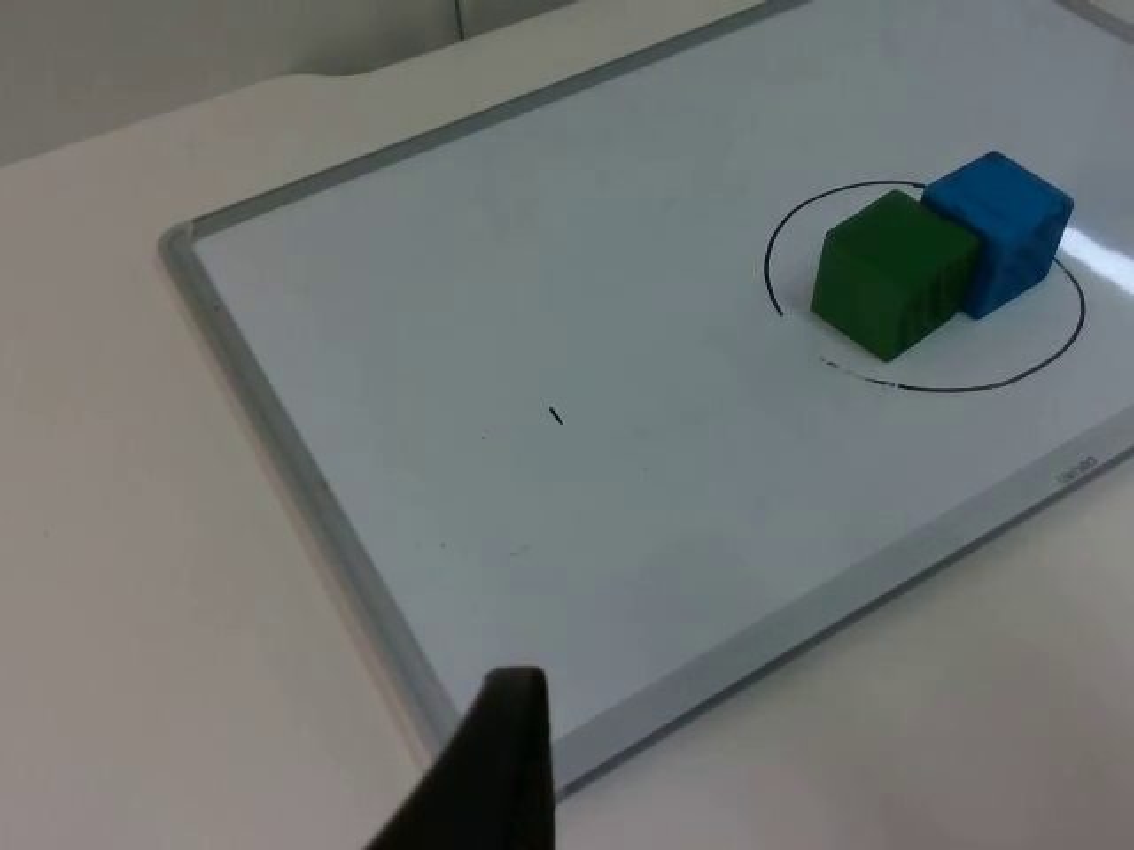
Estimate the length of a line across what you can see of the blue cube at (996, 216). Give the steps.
Physical span ~ 6.5 cm
Edge pixels: (969, 165), (1033, 284)
Span in the image = sqrt((1033 - 969)**2 + (284 - 165)**2) = 135 px
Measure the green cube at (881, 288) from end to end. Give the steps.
Physical span ~ 6.7 cm
Edge pixels: (850, 336), (933, 210)
Span in the image = sqrt((933 - 850)**2 + (336 - 210)**2) = 151 px
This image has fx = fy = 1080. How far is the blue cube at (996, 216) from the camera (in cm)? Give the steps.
Depth = focal length * physical span / span in the image = 1080 * 6.5 / 135 = 52.0 cm
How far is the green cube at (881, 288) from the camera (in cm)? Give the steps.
Depth = focal length * physical span / span in the image = 1080 * 6.7 / 151 = 47.9 cm
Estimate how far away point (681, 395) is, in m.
0.509
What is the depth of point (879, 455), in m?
0.481
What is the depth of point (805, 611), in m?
0.434
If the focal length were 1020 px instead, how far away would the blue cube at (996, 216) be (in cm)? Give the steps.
Depth = focal length * physical span / span in the image = 1020 * 6.5 / 135 = 49.1 cm
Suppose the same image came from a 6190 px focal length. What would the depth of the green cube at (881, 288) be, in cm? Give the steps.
Depth = focal length * physical span / span in the image = 6190 * 6.7 / 151 = 274.7 cm
